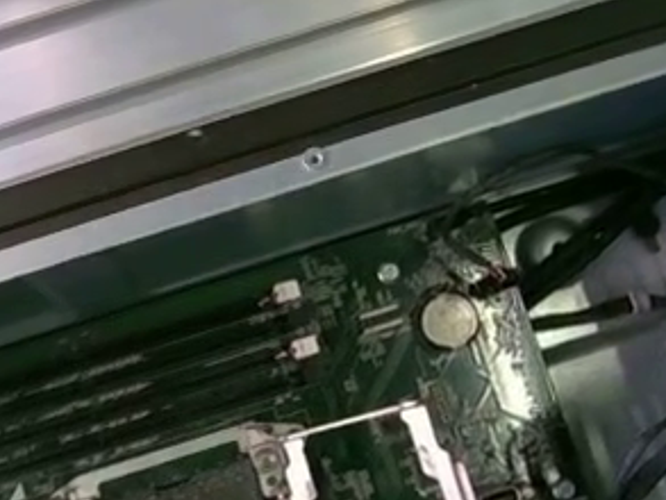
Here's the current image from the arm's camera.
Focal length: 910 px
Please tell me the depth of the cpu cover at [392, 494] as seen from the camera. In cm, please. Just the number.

32.7

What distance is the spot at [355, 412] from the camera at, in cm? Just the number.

33.0

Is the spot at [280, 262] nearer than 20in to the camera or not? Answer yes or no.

yes

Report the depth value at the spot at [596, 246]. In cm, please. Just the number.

36.1

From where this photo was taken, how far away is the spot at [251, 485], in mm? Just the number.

317

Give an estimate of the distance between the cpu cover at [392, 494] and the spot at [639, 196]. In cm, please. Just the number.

14.6

